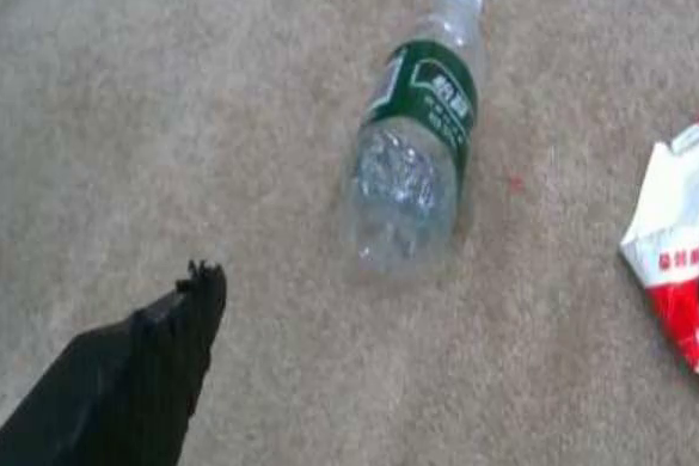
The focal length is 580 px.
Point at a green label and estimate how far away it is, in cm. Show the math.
Location: (425, 87)
Edges: (385, 73), (473, 126)
Size in pixels = sqrt((473 - 385)**2 + (126 - 73)**2) = 103 px
Physical size ~ 5.0 cm
Depth = focal length * physical size / size in pixels = 580 * 5.0 / 103 = 28.2 cm
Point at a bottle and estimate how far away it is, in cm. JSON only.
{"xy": [405, 167], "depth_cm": 26.6}
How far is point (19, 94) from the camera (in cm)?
36.9
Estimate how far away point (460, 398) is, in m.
0.286
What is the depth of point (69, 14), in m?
0.403
